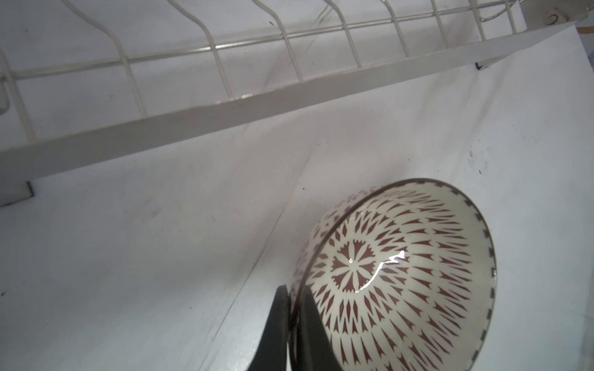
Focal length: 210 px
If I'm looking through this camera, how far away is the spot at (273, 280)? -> 0.140 m
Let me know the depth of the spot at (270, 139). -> 0.145 m
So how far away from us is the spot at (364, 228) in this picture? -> 0.134 m
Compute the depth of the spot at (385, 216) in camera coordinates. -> 0.130 m
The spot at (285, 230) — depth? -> 0.144 m
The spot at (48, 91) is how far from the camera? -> 0.112 m
